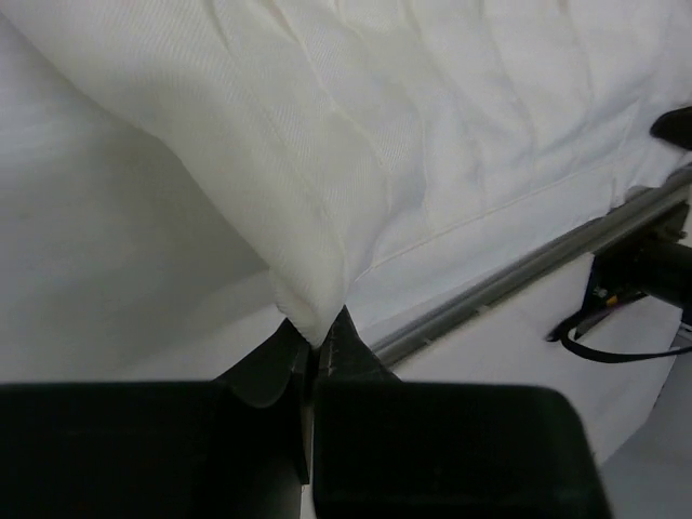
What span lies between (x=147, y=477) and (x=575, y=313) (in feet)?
1.625

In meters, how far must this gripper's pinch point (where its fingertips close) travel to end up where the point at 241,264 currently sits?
0.077

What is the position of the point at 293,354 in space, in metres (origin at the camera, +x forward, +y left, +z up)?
(0.097, 0.010, -0.021)

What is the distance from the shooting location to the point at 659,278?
1.430ft

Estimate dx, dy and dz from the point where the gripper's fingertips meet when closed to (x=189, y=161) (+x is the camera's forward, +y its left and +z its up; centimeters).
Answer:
(1.8, 5.3, 5.7)

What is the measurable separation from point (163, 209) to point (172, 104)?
0.045m

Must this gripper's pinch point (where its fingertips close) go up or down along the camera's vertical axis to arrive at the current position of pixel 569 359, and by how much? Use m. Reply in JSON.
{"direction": "down", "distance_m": 0.095}

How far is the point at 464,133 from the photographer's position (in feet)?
0.829

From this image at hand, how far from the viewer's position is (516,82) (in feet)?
0.865

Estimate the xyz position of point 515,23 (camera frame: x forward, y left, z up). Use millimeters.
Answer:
(249, -105, 143)

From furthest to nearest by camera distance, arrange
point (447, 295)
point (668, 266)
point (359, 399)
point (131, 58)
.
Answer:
point (668, 266), point (447, 295), point (131, 58), point (359, 399)

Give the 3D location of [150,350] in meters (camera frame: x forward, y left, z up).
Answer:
(0.204, 0.090, -0.042)

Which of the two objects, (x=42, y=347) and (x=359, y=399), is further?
(x=42, y=347)

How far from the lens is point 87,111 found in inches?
5.97

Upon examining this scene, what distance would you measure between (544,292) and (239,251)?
30.2 cm

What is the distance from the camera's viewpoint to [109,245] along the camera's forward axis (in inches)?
6.87

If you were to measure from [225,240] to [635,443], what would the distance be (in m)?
1.054

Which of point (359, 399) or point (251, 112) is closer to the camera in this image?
point (359, 399)

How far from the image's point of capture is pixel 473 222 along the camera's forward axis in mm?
291

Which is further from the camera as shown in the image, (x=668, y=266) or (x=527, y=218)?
(x=668, y=266)

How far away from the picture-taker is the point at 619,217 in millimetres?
429

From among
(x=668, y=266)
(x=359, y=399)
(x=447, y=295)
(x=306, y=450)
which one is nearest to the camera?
(x=359, y=399)

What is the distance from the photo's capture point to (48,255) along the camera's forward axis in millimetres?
163

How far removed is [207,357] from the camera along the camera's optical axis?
0.223m

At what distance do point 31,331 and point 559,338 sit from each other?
0.453 m

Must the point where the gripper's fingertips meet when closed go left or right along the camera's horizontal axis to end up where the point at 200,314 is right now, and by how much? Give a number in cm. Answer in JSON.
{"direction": "left", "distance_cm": 6.3}

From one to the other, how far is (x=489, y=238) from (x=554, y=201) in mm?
86
